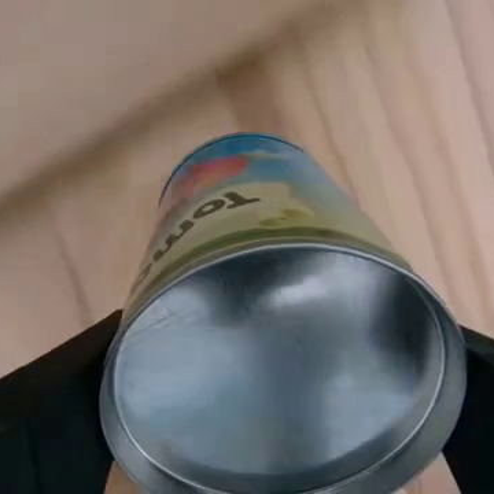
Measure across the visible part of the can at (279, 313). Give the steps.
Physical span ~ 5.8 cm
Edges: (124, 313), (450, 313)
Span in the image = 450 - 124 = 326 px
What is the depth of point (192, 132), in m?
0.250
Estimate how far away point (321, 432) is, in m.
0.090
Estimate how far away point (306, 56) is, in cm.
25.5
